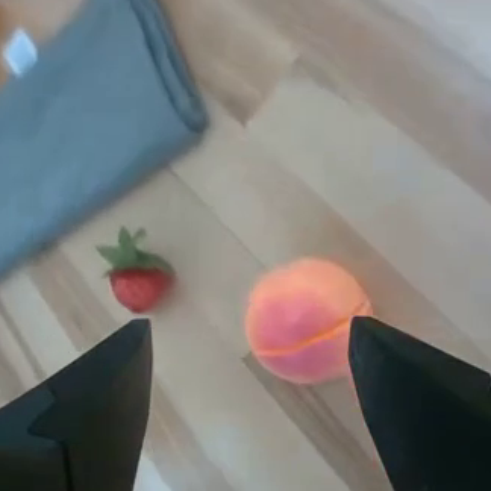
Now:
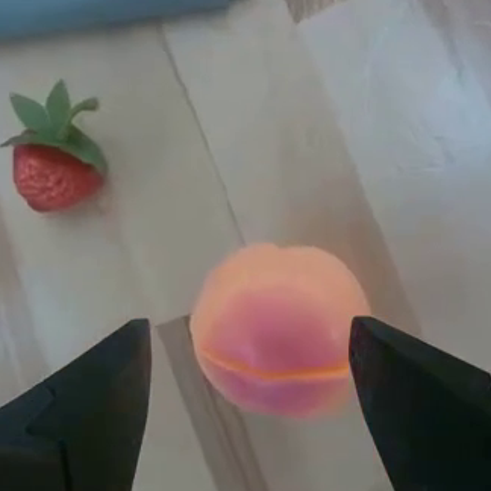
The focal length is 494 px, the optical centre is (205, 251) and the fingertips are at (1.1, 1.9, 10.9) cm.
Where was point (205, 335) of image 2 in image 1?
[253, 339]
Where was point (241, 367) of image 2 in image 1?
[278, 350]
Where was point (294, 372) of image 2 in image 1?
[309, 338]
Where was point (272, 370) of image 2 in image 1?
[294, 342]
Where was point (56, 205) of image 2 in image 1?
[146, 303]
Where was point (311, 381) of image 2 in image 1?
[321, 340]
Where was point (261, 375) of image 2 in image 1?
[290, 349]
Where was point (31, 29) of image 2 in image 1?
[95, 204]
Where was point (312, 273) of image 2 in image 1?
[310, 275]
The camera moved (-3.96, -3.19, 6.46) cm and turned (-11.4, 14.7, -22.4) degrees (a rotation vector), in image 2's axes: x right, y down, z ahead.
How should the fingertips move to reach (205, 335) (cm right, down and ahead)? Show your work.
Same point in image 1: (253, 339)
Lens distortion: small
With the camera's turn undone = (253, 339) rotated by (11.4, -14.7, 22.4) degrees = (110, 229)
Disparity in y = 229 - 335 = -106 px
Pixels from centre = 229 - 251 = -22 px
Depth = (focal length * move down - pixels from centre * move ahead) / disparity = (494 * (-3.19) - (-22) * 6.46) / (-106) = (-1575.86 - (-142.12)) / (-106) = -1433.74 / (-106) = 13.5 cm
Right of the camera = (x - centre x) * depth / focal length = (205 - 205) * 13.5 / 494 = 0.0 cm
Down from the camera = (y - centre y) * depth / focal length = (335 - 251) * 13.5 / 494 = 2.3 cm
From the fingertips = (right, down, depth) - fingertips = (0.0, 2.3, 13.5) - (1.1, 1.9, 10.9) = (-1.1, 0.4, 2.6) cm
If I closed now, would that point be between the fingertips? no
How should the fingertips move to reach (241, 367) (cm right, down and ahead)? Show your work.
Same point in image 1: (278, 350)
Lens distortion: small
With the camera's turn undone = (278, 350) rotated by (11.4, -14.7, 22.4) degrees = (130, 248)
Disparity in y = 248 - 367 = -119 px
Pixels from centre = 248 - 251 = -3 px
Depth = (focal length * move down - pixels from centre * move ahead) / disparity = (494 * (-3.19) - (-3) * 6.46) / (-119) = (-1575.86 - (-19.38)) / (-119) = -1556.48 / (-119) = 13.1 cm
Right of the camera = (x - centre x) * depth / focal length = (241 - 205) * 13.1 / 494 = 1.0 cm
Down from the camera = (y - centre y) * depth / focal length = (367 - 251) * 13.1 / 494 = 3.1 cm
From the fingertips = (right, down, depth) - fingertips = (1.0, 3.1, 13.1) - (1.1, 1.9, 10.9) = (-0.1, 1.2, 2.2) cm
If I closed now, would that point be between the fingertips? no
